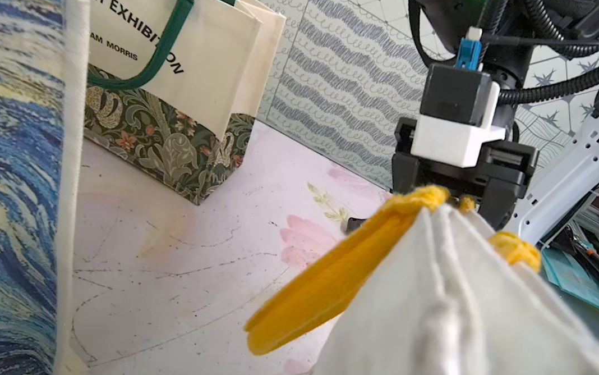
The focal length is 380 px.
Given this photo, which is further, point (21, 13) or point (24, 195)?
point (24, 195)

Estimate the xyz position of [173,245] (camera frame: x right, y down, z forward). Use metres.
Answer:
(-0.146, 0.066, 0.486)

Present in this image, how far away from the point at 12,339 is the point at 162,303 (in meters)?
0.133

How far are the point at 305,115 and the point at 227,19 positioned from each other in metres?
0.410

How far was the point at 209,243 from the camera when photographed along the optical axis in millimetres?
508

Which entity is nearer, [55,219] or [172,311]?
[55,219]

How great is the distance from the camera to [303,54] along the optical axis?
77.8 centimetres

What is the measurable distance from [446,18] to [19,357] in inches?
15.19

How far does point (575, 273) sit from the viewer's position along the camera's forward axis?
2.634 ft

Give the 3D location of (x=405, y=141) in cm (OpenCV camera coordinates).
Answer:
(8.0, -3.2, 27.2)

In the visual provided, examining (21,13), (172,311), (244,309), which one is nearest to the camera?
(21,13)

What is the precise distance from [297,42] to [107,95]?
0.366m

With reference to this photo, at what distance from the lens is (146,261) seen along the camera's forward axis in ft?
1.502

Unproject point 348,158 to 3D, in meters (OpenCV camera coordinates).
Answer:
(0.117, -0.062, 0.863)

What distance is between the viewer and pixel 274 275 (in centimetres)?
50.7

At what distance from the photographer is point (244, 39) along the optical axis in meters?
0.449

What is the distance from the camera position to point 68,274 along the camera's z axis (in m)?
0.263

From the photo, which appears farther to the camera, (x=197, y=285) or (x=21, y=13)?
(x=197, y=285)

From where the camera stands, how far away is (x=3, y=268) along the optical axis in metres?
0.267

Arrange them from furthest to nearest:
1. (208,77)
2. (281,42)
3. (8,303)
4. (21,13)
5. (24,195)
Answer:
(281,42)
(208,77)
(8,303)
(24,195)
(21,13)

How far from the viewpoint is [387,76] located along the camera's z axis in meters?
0.745

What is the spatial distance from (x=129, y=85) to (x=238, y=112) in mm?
122

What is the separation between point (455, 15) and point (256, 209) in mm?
412
